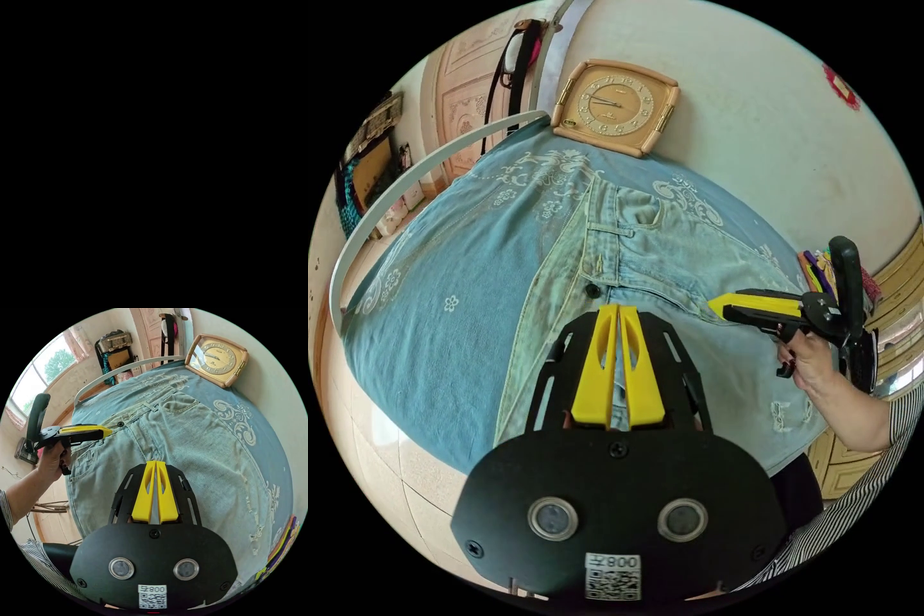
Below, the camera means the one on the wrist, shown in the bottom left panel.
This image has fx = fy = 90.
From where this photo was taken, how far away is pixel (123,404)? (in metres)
roughly 0.325 metres
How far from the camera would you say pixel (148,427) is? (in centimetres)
roughly 24.9 centimetres
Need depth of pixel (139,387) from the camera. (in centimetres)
roughly 36.0 centimetres
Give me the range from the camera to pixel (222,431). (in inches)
roughly 8.9 inches
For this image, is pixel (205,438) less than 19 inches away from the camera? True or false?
true
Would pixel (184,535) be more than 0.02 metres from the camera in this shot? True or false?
true
